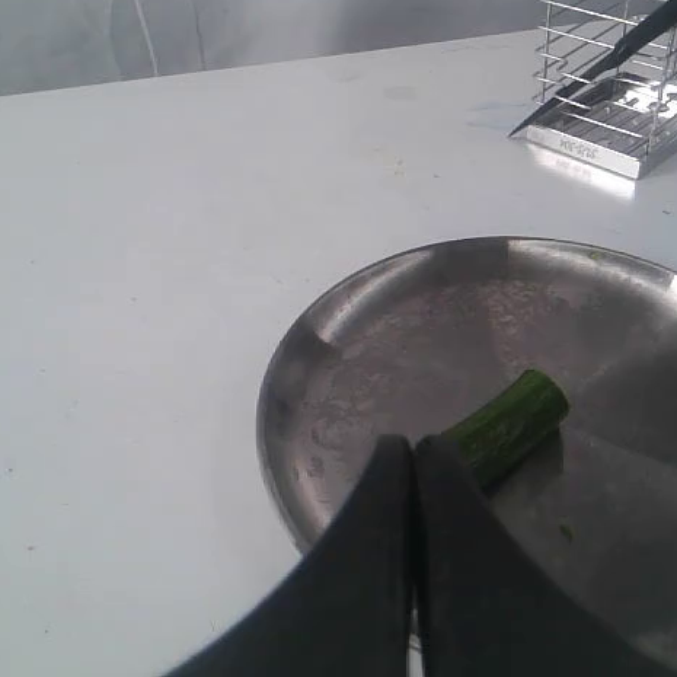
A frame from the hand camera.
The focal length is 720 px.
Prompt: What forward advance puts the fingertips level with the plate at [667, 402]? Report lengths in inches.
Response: 8 inches.

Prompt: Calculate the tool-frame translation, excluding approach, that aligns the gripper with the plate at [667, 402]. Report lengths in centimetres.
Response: 12 centimetres to the right; 9 centimetres down.

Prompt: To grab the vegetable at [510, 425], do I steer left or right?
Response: Right.

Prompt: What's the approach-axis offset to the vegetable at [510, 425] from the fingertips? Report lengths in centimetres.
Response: 16 centimetres.

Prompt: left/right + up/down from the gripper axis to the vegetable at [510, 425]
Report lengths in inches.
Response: 2 inches to the right; 3 inches down.

